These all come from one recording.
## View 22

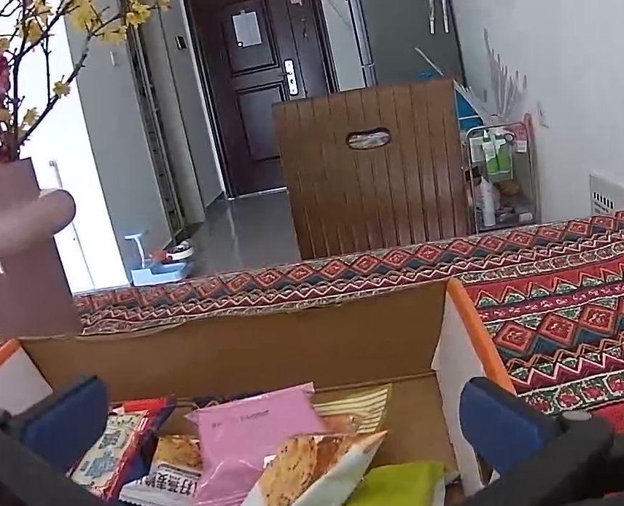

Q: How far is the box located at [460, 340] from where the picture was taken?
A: 30cm.
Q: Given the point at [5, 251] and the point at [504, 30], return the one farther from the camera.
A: The point at [504, 30].
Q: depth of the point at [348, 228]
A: 118cm.
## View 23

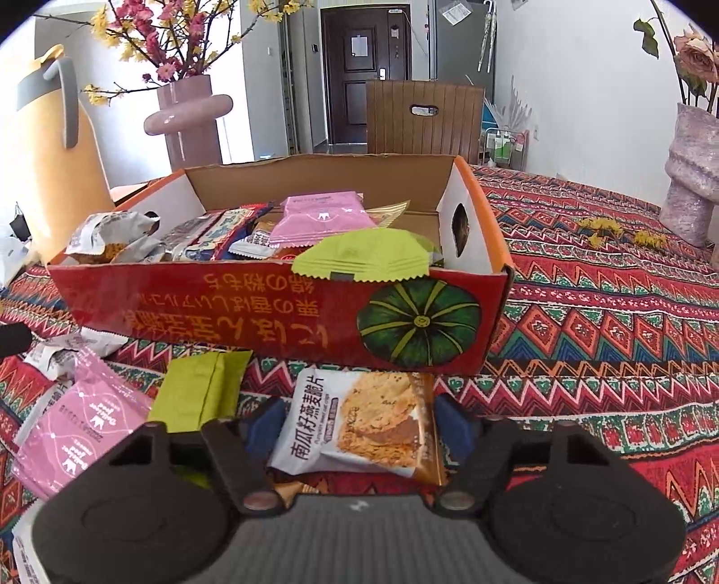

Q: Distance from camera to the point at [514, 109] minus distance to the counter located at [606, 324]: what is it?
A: 151cm.
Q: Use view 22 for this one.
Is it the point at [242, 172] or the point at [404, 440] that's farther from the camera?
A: The point at [242, 172].
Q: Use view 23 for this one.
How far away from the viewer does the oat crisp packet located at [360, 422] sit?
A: 12cm.
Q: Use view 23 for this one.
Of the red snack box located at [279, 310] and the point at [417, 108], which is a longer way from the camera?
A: The point at [417, 108].
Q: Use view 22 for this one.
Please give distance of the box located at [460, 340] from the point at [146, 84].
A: 369cm.
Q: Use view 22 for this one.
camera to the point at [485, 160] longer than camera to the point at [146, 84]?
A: No.
